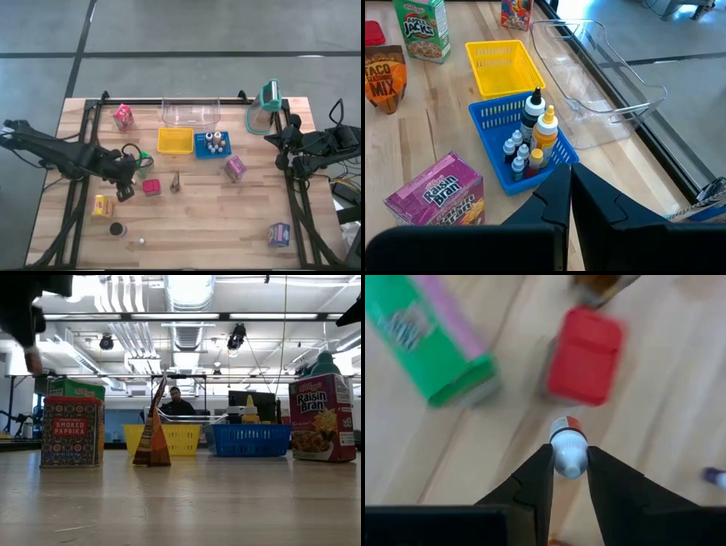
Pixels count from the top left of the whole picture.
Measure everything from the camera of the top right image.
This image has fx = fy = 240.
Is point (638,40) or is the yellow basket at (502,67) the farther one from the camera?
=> Point (638,40)
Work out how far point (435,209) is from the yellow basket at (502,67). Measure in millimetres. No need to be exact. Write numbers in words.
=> Three hundred seventy-seven millimetres
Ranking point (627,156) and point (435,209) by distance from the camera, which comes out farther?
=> Point (627,156)
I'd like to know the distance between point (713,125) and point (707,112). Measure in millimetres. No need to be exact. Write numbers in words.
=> One hundred forty-five millimetres
